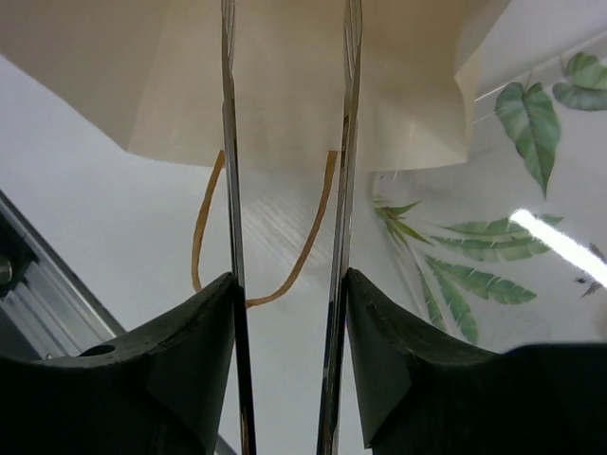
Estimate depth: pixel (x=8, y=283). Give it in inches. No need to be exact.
15 in
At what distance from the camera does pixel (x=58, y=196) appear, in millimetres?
368 mm
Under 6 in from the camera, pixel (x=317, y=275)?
no
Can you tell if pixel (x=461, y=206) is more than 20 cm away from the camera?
yes
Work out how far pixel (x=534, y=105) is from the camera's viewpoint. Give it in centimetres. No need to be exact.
23 cm
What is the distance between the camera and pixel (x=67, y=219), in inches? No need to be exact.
14 in
